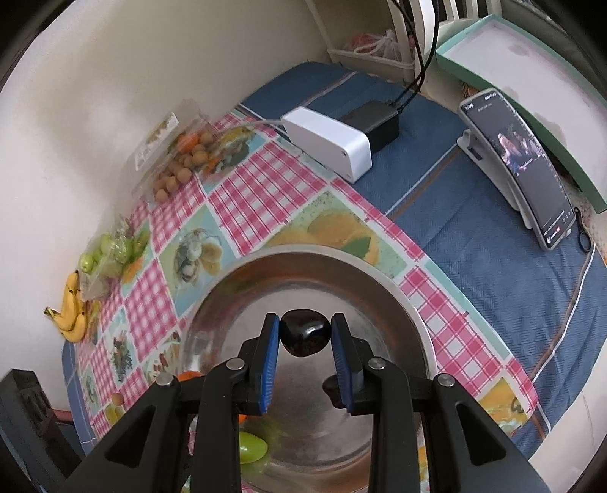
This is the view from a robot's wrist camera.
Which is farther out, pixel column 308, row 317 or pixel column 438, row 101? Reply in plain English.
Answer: pixel column 438, row 101
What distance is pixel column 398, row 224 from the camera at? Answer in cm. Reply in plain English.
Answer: The depth is 20 centimeters.
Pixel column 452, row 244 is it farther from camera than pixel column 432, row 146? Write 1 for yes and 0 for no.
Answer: 0
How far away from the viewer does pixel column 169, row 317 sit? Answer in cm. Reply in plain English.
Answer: It's about 27 centimeters away.
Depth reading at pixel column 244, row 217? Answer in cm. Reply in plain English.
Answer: 27 centimeters from the camera.
